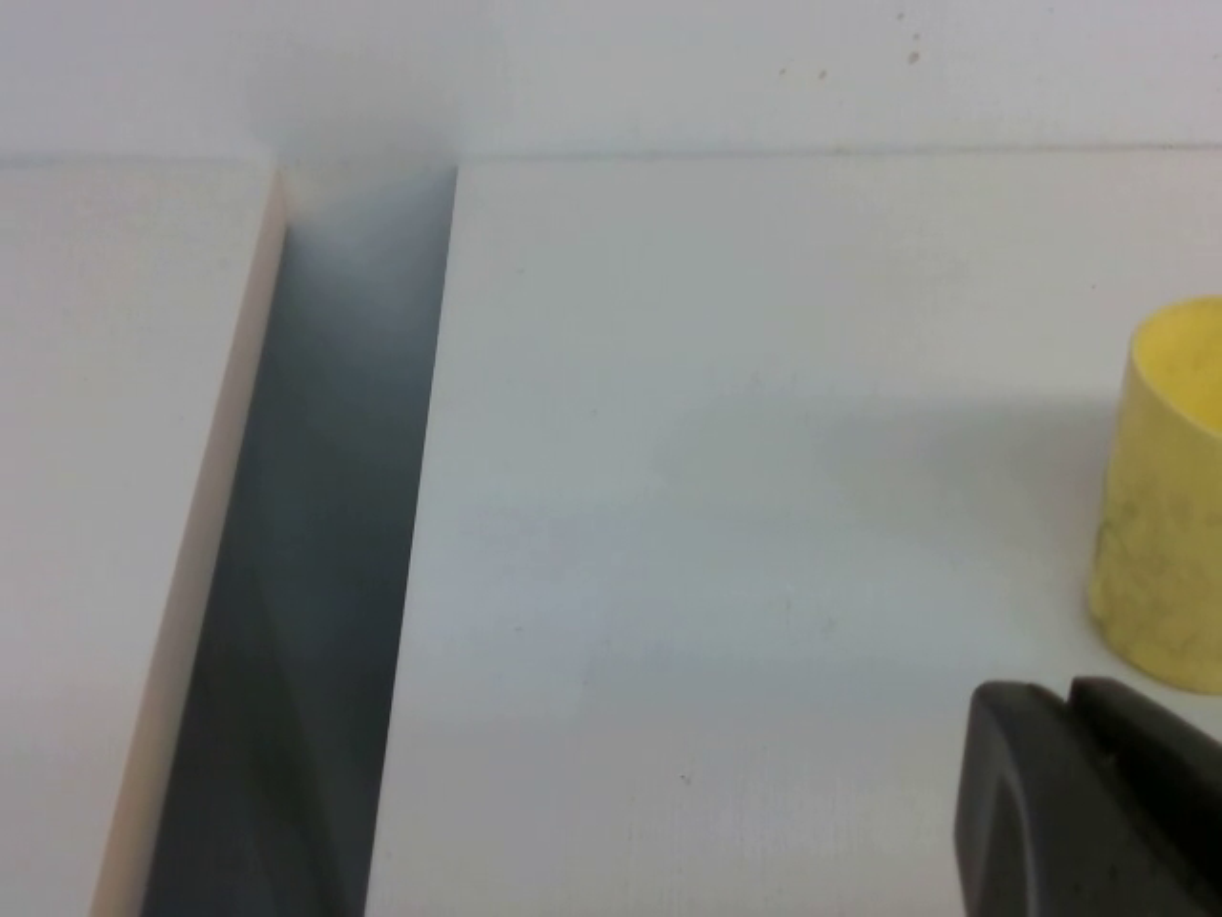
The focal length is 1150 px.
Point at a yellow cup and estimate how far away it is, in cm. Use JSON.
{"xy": [1156, 581], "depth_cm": 30.8}
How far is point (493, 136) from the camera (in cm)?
57.1
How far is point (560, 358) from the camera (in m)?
0.451
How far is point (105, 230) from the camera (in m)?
0.533
